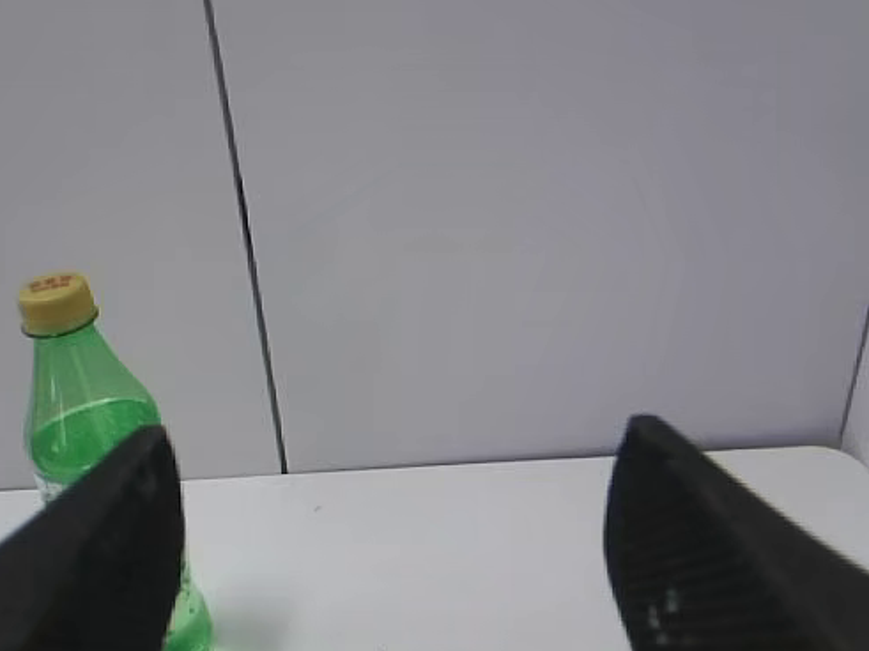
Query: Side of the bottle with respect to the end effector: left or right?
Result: left
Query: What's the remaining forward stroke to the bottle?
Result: about 21.4 cm
